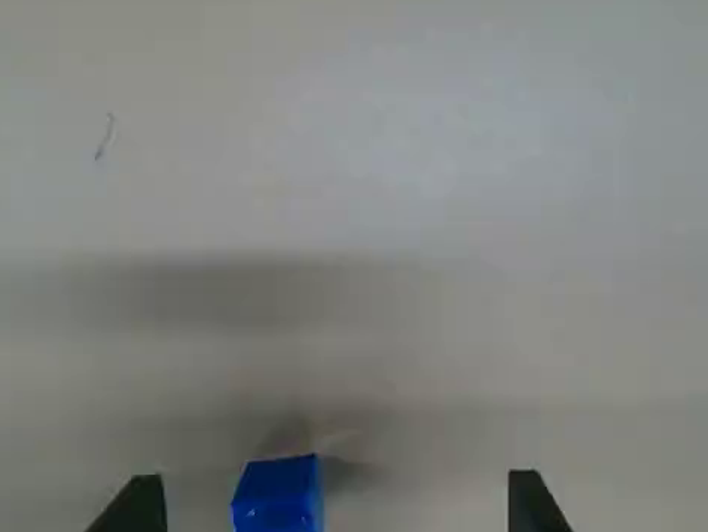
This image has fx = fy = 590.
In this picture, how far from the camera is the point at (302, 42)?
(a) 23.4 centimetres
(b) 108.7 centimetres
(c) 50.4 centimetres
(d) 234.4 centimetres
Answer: (a) 23.4 centimetres
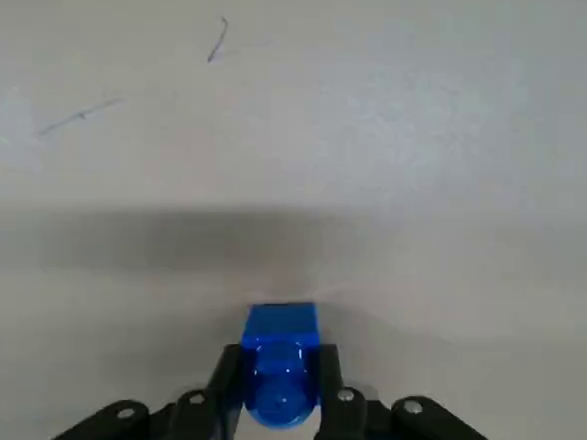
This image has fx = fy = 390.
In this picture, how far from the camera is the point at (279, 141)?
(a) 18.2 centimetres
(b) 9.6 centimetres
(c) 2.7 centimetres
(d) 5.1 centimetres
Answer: (a) 18.2 centimetres
